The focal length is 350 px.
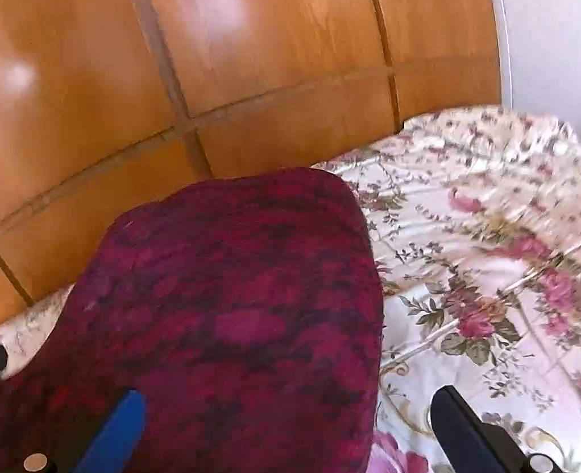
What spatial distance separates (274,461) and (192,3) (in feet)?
1.84

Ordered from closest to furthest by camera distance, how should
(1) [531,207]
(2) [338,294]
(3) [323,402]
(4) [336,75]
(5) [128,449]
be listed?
(5) [128,449], (3) [323,402], (2) [338,294], (1) [531,207], (4) [336,75]

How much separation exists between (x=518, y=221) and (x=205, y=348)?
1.250ft

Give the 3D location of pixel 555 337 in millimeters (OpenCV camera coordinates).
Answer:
(212, 70, 210)

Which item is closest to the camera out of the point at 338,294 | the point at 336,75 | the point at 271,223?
the point at 338,294

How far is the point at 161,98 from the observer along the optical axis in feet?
1.57

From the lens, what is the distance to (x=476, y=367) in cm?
21.3

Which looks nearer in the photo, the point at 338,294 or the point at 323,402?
the point at 323,402

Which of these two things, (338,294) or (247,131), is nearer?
(338,294)

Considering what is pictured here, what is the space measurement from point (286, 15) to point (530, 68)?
1.855ft

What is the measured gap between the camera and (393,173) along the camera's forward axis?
0.50 meters

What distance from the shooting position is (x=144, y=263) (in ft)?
0.65

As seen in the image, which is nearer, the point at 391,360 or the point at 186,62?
the point at 391,360

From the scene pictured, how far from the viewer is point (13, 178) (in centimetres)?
41.9

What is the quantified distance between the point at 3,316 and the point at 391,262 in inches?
26.60

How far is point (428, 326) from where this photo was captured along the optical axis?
25.8cm

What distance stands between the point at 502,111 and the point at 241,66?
0.47 metres

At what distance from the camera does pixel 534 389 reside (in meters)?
0.18

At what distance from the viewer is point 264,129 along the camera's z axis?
0.56m

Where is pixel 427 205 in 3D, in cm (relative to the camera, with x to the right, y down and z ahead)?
(17.3, -4.3, 41.6)

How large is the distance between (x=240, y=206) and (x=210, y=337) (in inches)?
4.03

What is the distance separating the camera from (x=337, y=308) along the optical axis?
16.1 cm

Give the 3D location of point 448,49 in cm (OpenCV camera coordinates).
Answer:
(33.2, -41.4, 61.7)
